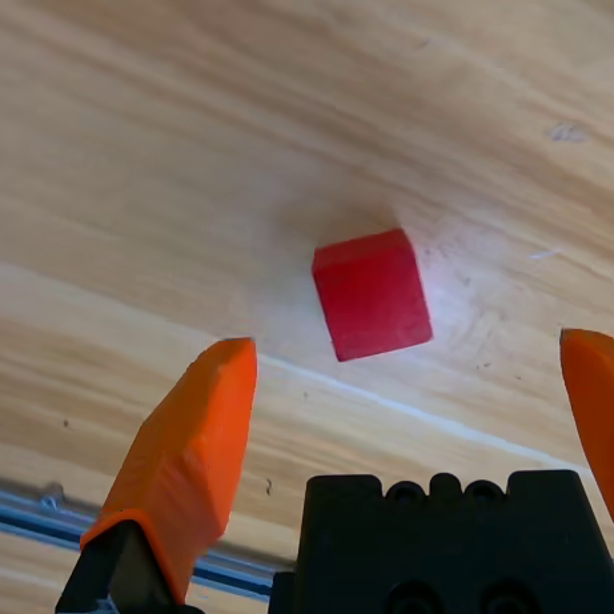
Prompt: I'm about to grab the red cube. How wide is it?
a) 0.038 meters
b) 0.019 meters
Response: a

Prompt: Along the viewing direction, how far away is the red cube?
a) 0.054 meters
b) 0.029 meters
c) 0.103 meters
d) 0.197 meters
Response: d

